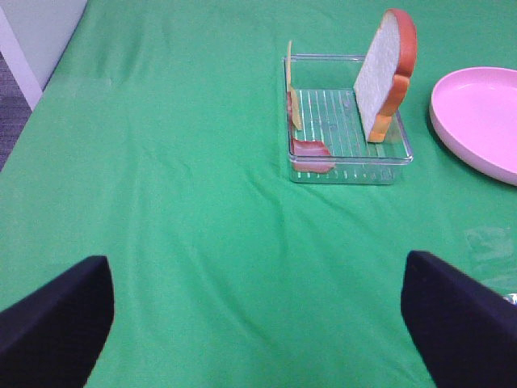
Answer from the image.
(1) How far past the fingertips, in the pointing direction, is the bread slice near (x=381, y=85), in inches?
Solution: 14.5 inches.
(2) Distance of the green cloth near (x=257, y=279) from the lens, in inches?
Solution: 15.1 inches.
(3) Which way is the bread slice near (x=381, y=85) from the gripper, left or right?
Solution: Right.
